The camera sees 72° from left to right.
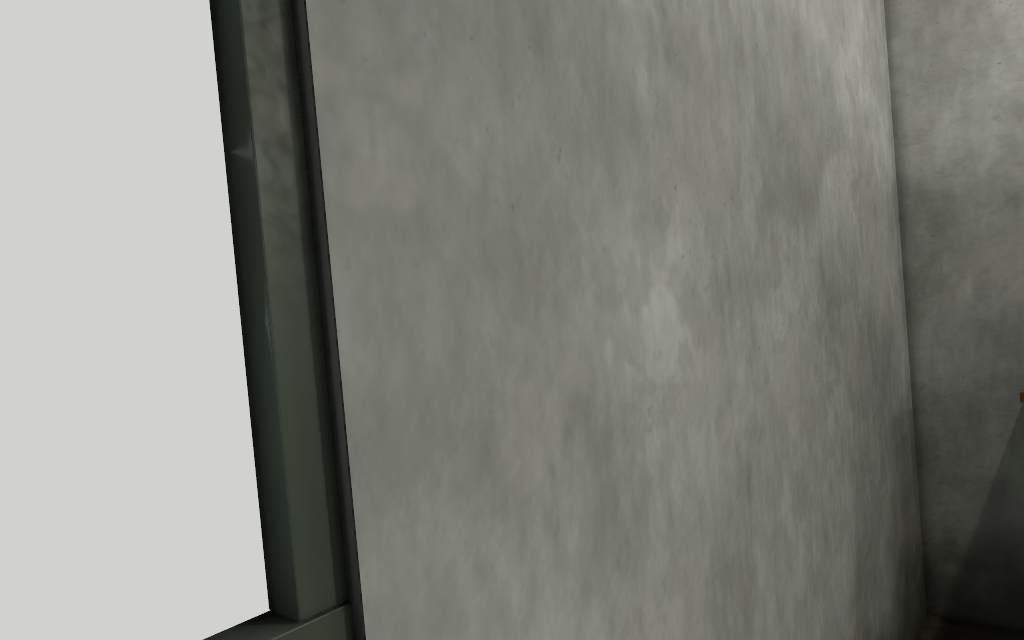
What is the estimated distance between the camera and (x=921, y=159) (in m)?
2.215

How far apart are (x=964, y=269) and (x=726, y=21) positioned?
4.592 ft

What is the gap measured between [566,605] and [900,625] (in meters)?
1.697

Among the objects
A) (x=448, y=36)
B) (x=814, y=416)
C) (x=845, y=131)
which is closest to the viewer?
(x=448, y=36)

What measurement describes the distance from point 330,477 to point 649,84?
74.6 centimetres

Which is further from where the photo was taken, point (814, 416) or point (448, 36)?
point (814, 416)

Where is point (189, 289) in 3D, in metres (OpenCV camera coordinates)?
(-0.266, -0.025, 0.577)

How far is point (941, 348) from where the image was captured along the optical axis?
2.221 m

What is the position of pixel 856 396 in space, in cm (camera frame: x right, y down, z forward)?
(88.5, 19.7, 179.9)

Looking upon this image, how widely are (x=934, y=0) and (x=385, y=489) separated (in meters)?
2.374

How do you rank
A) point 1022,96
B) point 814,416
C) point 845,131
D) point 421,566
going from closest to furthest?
point 421,566 → point 814,416 → point 845,131 → point 1022,96

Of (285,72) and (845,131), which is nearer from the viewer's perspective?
(285,72)

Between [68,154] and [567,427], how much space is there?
22.59 inches

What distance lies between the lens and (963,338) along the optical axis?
2180 mm

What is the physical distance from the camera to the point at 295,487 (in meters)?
0.587

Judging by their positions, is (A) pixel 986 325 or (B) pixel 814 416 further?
(A) pixel 986 325

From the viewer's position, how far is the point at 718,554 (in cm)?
114.6

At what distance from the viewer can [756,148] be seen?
53.40 inches

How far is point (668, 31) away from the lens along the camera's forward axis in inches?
43.24

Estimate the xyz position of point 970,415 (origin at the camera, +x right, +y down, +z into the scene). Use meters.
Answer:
(1.431, 0.298, 2.184)

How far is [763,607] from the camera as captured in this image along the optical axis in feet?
4.189

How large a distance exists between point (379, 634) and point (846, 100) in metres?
1.813

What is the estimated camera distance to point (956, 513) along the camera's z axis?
223.0 cm
